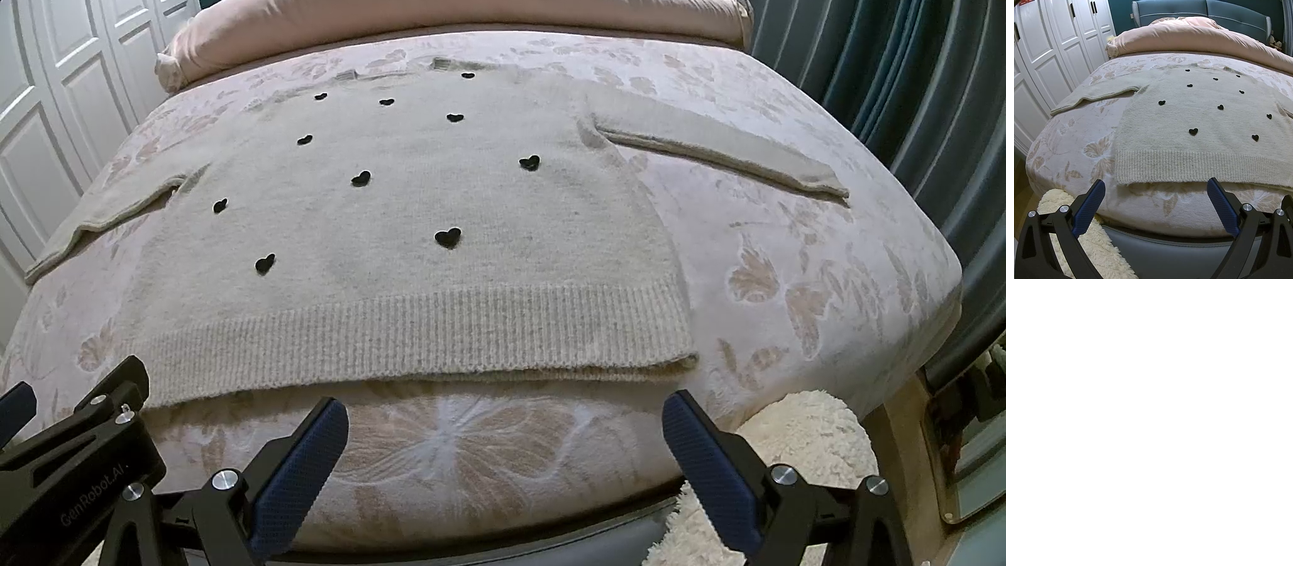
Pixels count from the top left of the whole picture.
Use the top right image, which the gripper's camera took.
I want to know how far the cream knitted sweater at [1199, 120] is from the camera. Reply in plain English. The photo places the cream knitted sweater at [1199, 120] at a depth of 31.0 cm.
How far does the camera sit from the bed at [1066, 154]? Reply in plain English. The distance from the camera to the bed at [1066, 154] is 29.4 cm.
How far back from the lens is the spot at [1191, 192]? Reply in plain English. From where the picture was taken, the spot at [1191, 192] is about 20.8 cm away.
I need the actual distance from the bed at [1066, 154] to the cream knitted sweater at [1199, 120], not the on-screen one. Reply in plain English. The bed at [1066, 154] and the cream knitted sweater at [1199, 120] are 35.3 cm apart.
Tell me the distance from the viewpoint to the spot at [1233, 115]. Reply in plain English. Measured from the camera, the spot at [1233, 115] is 30.3 cm away.
